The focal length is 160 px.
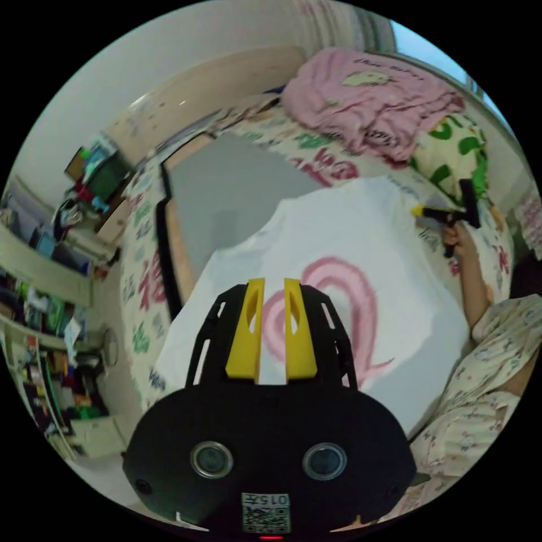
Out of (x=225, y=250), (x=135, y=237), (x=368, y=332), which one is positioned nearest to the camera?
(x=368, y=332)

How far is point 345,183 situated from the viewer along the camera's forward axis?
16.37 inches

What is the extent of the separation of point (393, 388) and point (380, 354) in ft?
0.290

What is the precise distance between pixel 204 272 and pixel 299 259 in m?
0.259

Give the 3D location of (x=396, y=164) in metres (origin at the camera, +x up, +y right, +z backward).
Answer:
(0.446, 0.488, -0.413)

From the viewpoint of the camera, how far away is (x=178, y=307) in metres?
0.398

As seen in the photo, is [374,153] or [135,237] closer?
[374,153]

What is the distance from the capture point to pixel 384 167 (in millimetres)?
416

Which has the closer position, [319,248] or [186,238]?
[319,248]

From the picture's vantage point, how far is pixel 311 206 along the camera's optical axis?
405mm

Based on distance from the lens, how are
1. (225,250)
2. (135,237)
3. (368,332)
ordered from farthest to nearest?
(135,237)
(225,250)
(368,332)

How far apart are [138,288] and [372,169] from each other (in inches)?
38.64

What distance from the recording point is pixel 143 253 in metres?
0.536

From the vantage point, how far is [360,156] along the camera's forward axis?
45.5cm

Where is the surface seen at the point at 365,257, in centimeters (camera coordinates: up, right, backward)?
(4.5, 21.3, -32.7)

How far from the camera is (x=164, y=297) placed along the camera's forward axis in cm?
41.6

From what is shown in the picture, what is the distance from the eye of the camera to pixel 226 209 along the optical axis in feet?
1.584

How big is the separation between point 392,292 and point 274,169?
0.546m

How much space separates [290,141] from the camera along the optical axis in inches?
22.13

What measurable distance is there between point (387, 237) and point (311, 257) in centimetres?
20.8

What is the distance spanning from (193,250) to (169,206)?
1.147ft

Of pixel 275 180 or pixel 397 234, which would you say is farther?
pixel 275 180

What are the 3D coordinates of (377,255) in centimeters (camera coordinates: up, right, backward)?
(5.1, 24.6, -32.2)
